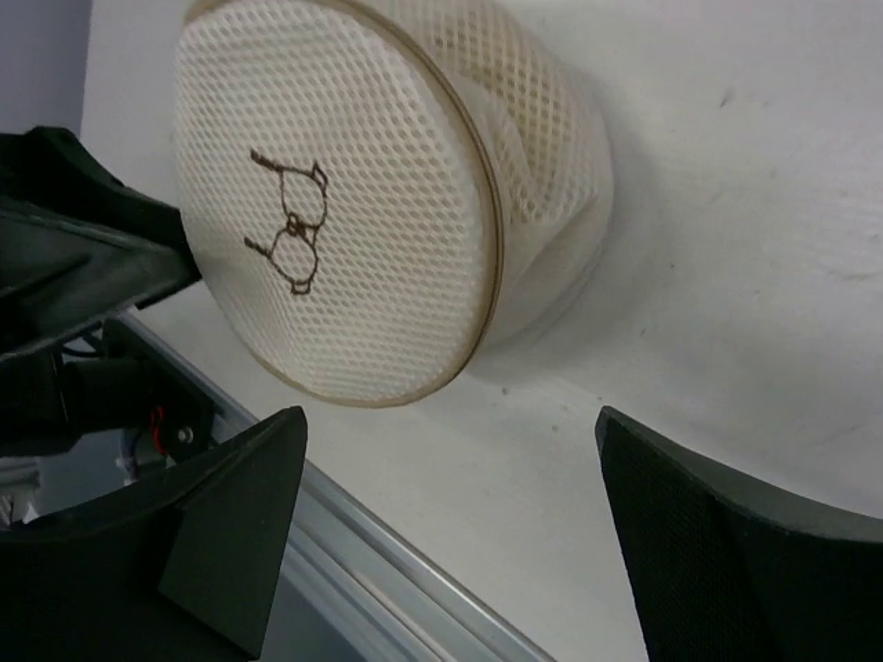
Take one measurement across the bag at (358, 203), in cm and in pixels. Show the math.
Physical span ≈ 18.7 cm
Opposite edges: (181, 203), (610, 203)
Span in the image = 610 - 181 = 429 px
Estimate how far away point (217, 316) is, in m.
0.440
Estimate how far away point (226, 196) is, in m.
0.223
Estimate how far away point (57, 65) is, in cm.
58.2
